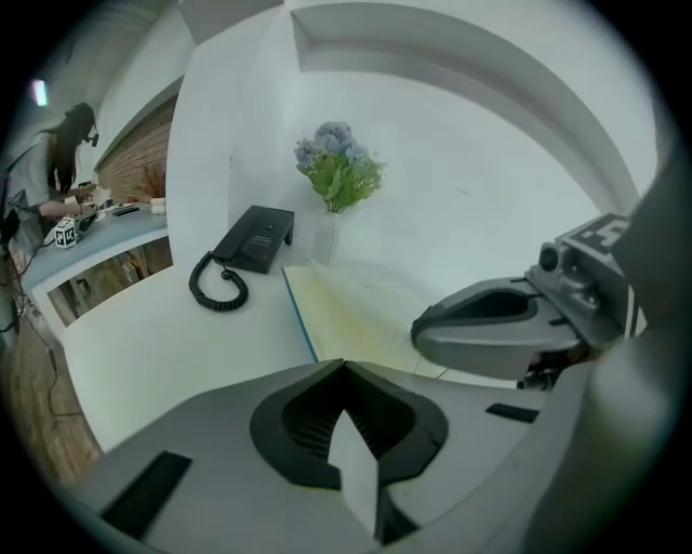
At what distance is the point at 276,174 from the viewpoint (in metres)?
0.455

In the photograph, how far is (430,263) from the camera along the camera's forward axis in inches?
19.18

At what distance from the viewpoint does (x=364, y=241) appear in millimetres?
508

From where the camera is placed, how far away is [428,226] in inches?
17.49

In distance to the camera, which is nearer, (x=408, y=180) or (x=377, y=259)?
(x=408, y=180)

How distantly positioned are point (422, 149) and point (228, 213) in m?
0.544

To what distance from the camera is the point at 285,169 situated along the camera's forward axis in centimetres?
44.4

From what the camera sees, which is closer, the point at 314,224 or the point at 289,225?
the point at 289,225

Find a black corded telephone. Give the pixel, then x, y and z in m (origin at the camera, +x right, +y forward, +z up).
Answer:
[256,237], at (-0.189, 0.316, 0.086)

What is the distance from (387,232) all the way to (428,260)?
0.523ft

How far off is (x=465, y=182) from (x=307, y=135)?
0.485 metres

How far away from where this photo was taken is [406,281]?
1.461ft

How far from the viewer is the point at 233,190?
334 mm

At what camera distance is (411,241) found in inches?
18.70

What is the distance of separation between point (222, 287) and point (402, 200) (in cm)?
48.1

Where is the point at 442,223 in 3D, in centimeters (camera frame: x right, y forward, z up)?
(28.7, 43.0, 16.2)

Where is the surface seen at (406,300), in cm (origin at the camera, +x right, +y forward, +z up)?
(13.1, 34.4, -4.9)
